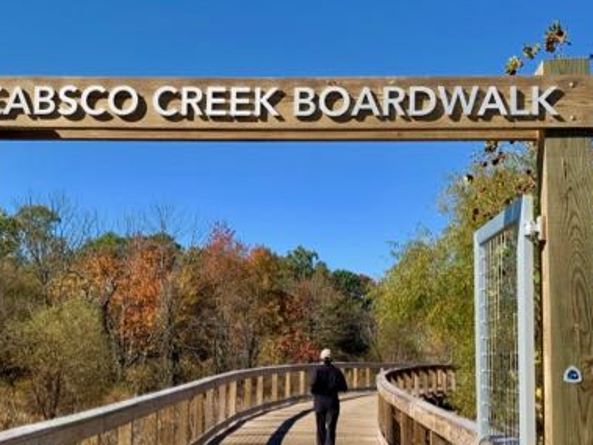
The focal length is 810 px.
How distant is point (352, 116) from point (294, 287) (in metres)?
41.3

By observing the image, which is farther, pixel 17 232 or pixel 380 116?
pixel 17 232

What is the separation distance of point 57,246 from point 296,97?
95.4ft

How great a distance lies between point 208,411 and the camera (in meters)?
12.8

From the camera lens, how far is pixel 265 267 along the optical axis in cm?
4231

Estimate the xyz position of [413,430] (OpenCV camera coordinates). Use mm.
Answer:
(1270, 2247, 8677)

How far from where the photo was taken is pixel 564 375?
3786mm

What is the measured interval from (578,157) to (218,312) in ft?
112

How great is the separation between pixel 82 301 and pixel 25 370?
3.88 meters

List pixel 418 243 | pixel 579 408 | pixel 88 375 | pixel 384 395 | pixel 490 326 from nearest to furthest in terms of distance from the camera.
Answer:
1. pixel 579 408
2. pixel 490 326
3. pixel 384 395
4. pixel 418 243
5. pixel 88 375

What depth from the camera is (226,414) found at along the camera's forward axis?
14.7 m

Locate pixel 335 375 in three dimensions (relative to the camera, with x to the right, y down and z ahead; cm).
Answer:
(48, 187, 984)

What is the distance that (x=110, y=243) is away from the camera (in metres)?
37.4

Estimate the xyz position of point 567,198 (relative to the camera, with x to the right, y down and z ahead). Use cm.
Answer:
(130, -11, 394)

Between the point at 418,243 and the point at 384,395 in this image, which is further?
the point at 418,243

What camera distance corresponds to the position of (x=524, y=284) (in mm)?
3764

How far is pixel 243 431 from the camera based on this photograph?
13.4m

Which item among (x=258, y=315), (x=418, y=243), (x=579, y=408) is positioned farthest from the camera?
(x=258, y=315)

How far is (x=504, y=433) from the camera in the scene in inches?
173

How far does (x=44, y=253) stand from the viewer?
31.3m

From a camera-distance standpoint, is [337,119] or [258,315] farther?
[258,315]

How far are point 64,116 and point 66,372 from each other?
21524 mm

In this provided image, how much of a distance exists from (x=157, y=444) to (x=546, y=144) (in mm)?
6109
